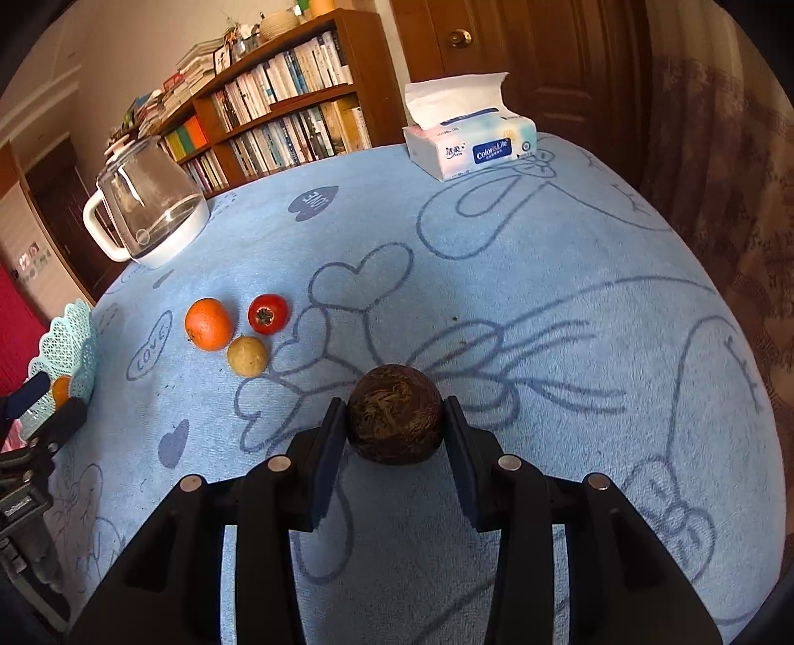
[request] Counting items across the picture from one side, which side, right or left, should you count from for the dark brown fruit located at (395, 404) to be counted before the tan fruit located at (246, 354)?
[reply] right
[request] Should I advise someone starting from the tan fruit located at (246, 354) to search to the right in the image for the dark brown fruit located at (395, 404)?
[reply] yes
